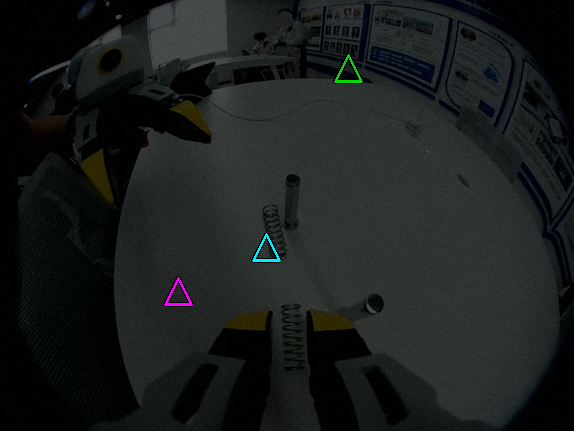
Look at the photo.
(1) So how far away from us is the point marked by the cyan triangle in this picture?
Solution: 17.2 cm.
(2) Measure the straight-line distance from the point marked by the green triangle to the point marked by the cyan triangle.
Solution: 336.0 cm.
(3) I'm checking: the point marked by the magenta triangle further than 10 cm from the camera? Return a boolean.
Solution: True
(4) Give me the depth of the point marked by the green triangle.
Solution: 220.4 cm.
